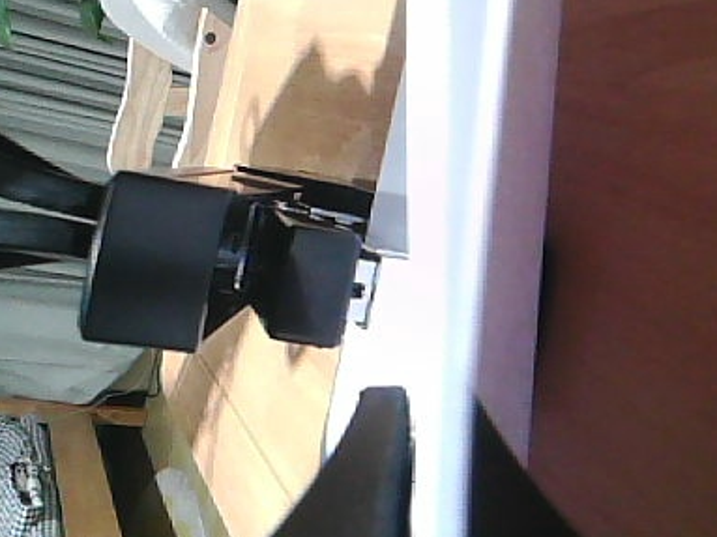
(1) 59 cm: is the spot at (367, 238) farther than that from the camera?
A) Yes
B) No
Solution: B
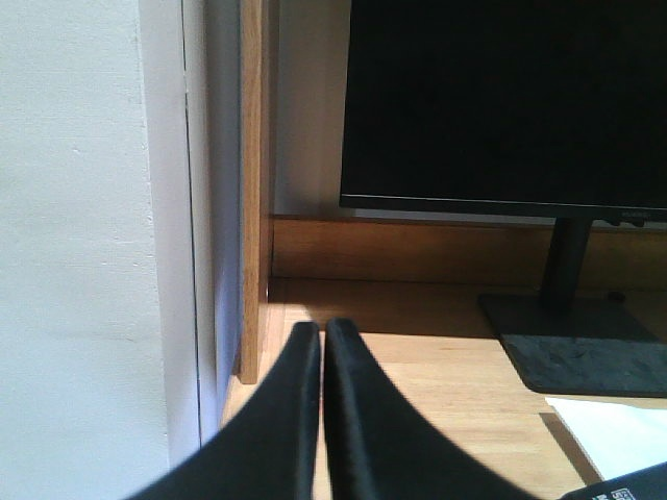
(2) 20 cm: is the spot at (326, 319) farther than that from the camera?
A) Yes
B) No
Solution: A
